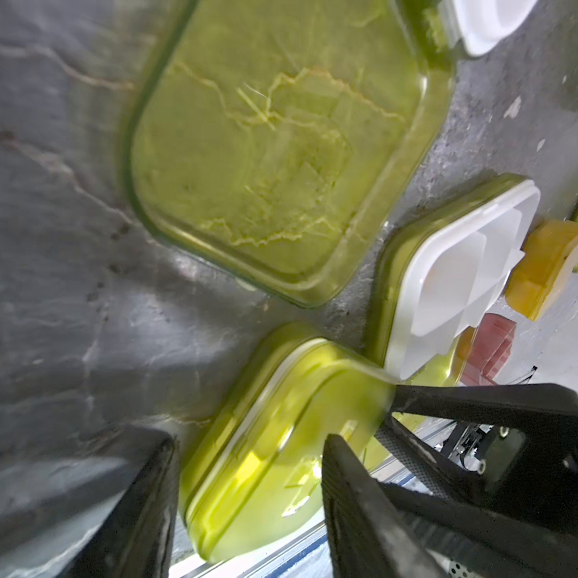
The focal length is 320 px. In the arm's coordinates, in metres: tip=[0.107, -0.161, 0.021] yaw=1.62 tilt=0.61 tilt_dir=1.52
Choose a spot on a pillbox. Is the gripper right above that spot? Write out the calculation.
Pillbox: pixel (264, 451)
Spot straight below the gripper: (249, 459)
Offset right in the picture ≈ 0.001 m
Offset up in the picture ≈ 0.008 m
Picture right, in the arm's axes = (cos(yaw), sin(yaw)) = (cos(1.62), sin(1.62)) = (-0.049, 0.999)
Picture up, in the arm's axes = (-sin(yaw), cos(yaw)) = (-0.999, -0.049)
Move = offset right × picture right + offset up × picture up = 0.001 × (-0.049, 0.999) + 0.008 × (-0.999, -0.049) = (-0.008, 0.001) m
Target = tip + move = (0.107, -0.161) + (-0.008, 0.001) = (0.099, -0.160) m
Distance to move = √((-0.008)² + 0.001²) = 0.008 m
Lined up (within 0.02 m)? 0.008 < 0.02, so yes
